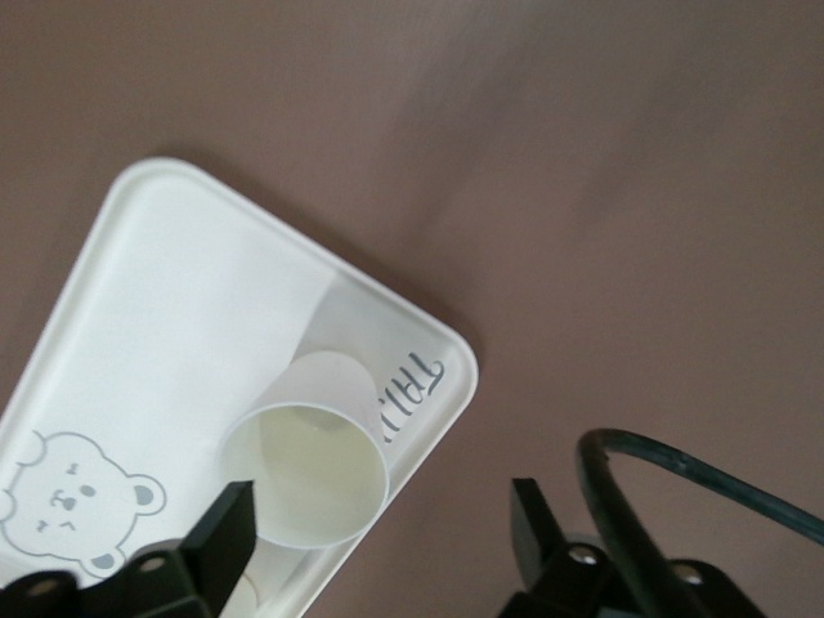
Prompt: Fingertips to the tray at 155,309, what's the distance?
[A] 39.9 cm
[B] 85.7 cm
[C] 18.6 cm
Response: [C] 18.6 cm

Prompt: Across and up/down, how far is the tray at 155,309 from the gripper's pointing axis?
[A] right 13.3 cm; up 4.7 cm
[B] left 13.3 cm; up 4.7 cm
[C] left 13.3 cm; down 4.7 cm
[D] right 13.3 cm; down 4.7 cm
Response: [B] left 13.3 cm; up 4.7 cm

